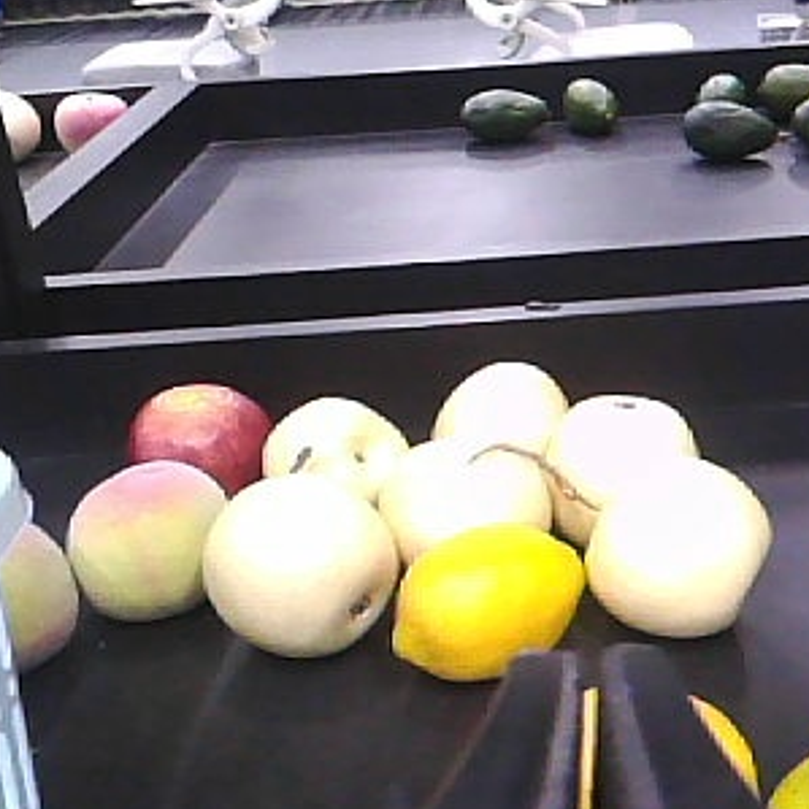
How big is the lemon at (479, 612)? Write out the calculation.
Actual size: about 7.5 cm
Edges: (447, 678), (523, 526)
Apparent size = sqrt((523 - 447)^2 + (678 - 526)^2) = 170 px
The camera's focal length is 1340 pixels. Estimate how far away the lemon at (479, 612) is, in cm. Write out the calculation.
Depth = focal length * actual size / apparent size = 1340 * 7.5 / 170 = 59.1 cm
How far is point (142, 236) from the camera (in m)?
1.25
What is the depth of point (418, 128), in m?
1.60
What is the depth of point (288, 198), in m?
1.35
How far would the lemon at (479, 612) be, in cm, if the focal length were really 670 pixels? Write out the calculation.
Depth = focal length * actual size / apparent size = 670 * 7.5 / 170 = 29.6 cm
